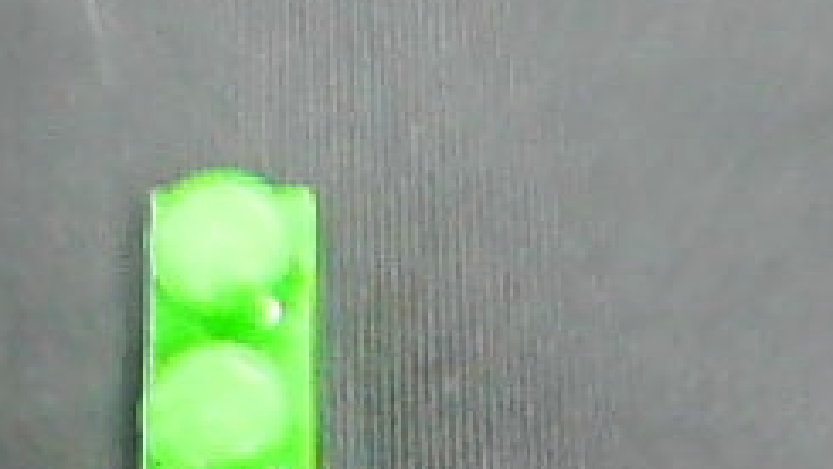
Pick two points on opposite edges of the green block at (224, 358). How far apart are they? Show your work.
True span ~ 3.1 cm
Edges: (147, 358), (317, 358)
Apparent span = 317 - 147 = 170 px
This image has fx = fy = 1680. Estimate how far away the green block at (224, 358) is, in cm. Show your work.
Distance from the camera = focal length * true span / apparent span = 1680 * 3.1 / 170 = 30.6 cm
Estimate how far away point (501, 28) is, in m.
0.352
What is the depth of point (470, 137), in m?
0.346
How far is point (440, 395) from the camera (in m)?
0.332
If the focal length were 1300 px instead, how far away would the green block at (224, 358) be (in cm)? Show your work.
Distance from the camera = focal length * true span / apparent span = 1300 * 3.1 / 170 = 23.7 cm
